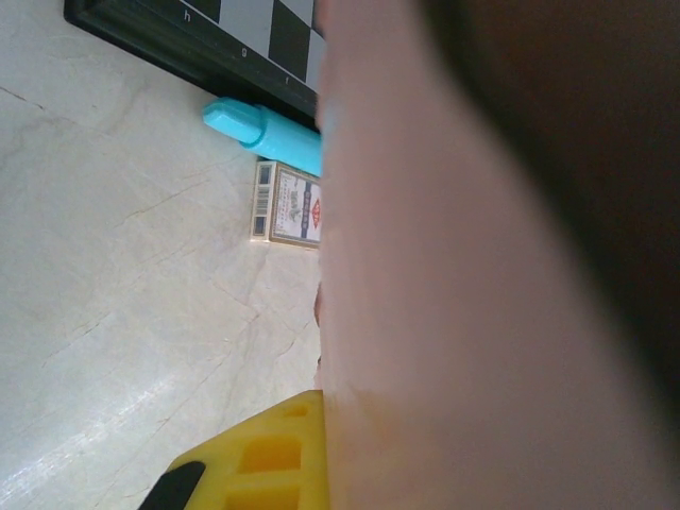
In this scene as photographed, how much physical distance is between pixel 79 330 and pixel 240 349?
12.0 centimetres

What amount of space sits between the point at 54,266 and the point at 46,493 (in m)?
0.112

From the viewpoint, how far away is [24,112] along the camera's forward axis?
7.31 inches

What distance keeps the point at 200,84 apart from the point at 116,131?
0.213 ft

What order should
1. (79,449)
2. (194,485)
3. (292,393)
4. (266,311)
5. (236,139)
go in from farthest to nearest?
(292,393)
(266,311)
(236,139)
(79,449)
(194,485)

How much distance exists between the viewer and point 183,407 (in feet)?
0.880

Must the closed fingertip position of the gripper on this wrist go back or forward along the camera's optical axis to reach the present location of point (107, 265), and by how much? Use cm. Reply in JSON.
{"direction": "forward", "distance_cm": 12.9}

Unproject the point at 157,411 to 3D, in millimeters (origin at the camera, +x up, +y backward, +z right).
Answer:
(-95, -252, -107)

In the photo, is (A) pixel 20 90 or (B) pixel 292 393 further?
(B) pixel 292 393

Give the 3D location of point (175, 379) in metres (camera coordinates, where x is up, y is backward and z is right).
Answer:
(-0.078, -0.262, -0.100)

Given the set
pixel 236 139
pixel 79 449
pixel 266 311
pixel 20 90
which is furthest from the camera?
pixel 266 311

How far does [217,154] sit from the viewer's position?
280 mm

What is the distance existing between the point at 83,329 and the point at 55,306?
0.75 inches

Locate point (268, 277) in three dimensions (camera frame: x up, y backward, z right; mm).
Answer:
(-17, -330, -52)

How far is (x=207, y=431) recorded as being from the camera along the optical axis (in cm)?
28.7

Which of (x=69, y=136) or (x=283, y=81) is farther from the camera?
(x=283, y=81)

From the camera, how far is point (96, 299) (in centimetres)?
21.8

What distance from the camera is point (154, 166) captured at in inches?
9.49

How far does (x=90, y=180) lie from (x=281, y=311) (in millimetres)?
178

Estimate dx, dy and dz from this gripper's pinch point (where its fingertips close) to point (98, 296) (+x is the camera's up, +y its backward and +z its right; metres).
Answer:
(0.014, -0.125, -0.125)

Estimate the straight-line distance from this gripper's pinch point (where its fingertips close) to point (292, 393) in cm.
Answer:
28.8

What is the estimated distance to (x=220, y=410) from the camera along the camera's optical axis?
0.970 ft

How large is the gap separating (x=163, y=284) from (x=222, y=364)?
0.257 ft

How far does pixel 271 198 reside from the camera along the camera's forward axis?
302 millimetres

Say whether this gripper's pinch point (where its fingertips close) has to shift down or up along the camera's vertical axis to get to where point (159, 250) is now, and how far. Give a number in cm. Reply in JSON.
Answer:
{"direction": "up", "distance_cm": 3.9}

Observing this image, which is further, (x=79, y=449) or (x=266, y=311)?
(x=266, y=311)

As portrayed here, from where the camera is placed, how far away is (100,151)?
215 mm
